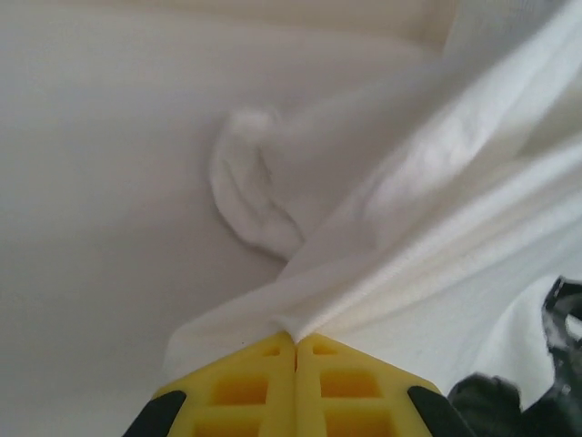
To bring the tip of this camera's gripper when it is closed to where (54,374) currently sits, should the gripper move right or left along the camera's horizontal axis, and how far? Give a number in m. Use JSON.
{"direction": "left", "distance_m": 0.147}

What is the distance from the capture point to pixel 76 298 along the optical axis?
9.56 inches

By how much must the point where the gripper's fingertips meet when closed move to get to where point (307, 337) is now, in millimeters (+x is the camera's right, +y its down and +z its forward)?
(2, -6, -7)

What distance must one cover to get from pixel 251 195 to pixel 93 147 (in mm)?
144

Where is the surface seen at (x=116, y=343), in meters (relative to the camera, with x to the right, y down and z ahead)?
(-0.116, 0.083, 0.235)

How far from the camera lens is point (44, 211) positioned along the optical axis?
268 millimetres

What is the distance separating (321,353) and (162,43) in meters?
0.44

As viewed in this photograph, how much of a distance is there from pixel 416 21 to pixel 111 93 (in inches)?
20.56

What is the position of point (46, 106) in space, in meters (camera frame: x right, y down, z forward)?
(-0.221, -0.101, 0.320)

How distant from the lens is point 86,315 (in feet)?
0.78

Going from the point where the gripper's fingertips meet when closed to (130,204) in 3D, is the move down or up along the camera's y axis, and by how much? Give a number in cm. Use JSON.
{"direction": "up", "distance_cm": 4.6}

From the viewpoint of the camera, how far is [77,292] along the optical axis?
0.24 meters

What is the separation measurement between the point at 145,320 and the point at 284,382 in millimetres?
212

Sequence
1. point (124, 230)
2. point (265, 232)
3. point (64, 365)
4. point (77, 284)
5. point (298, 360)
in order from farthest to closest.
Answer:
point (265, 232), point (124, 230), point (77, 284), point (64, 365), point (298, 360)

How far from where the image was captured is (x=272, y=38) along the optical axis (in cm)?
49.0

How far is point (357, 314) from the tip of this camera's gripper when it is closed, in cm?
2.4

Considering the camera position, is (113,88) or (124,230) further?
(113,88)

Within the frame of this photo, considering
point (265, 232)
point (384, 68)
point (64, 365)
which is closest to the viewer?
point (64, 365)

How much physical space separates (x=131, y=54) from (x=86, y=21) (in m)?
0.07

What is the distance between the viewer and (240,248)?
30.1cm

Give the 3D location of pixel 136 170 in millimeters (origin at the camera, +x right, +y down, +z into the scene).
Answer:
(-135, -41, 312)

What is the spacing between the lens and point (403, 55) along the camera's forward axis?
58.0cm

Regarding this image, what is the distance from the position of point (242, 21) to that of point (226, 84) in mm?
146

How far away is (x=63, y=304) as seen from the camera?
9.37 inches

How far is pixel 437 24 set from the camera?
0.63 metres

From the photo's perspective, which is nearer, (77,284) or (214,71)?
(77,284)

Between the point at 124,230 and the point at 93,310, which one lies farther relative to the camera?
the point at 124,230
